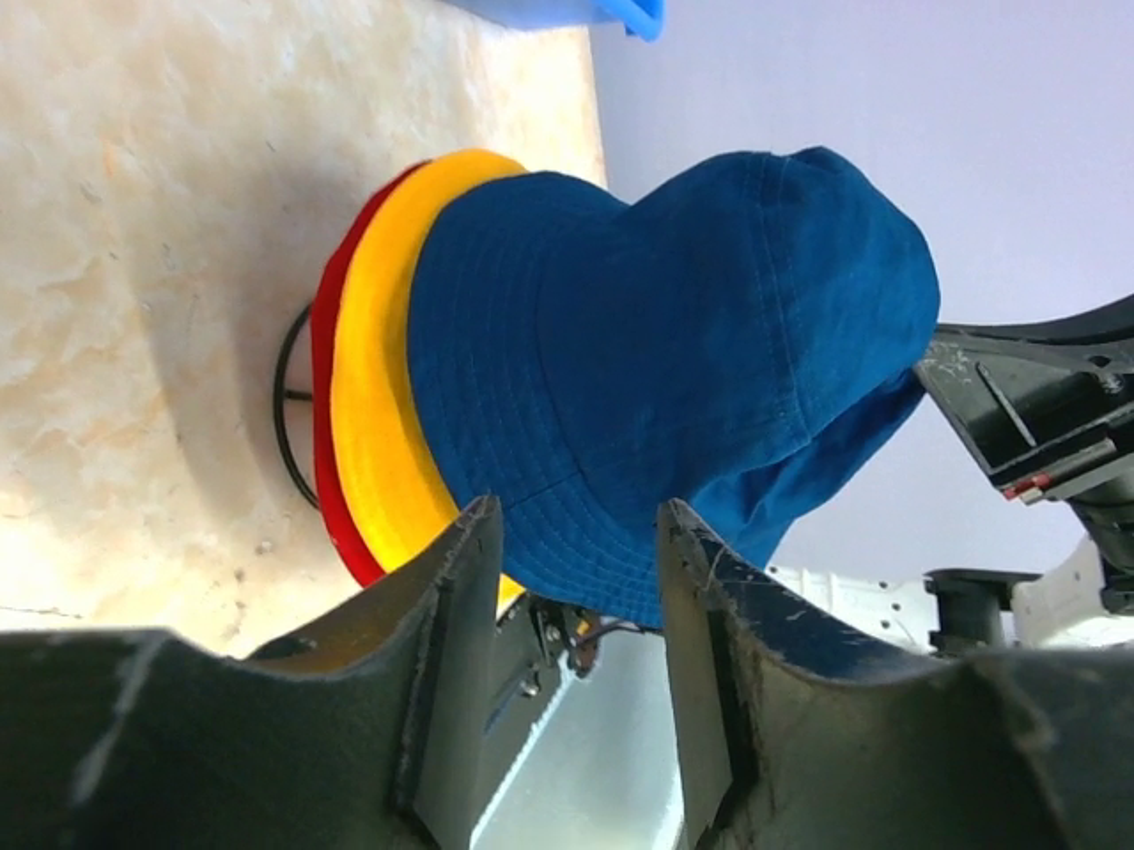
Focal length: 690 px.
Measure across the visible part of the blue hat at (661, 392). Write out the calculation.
True size: about 18.7 cm
Edge pixels: (418, 417), (909, 368)
Size in pixels = sqrt((909 - 418)^2 + (417 - 368)^2) = 493 px
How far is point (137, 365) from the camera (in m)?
0.289
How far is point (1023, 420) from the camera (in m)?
0.315
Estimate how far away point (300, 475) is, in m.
0.369
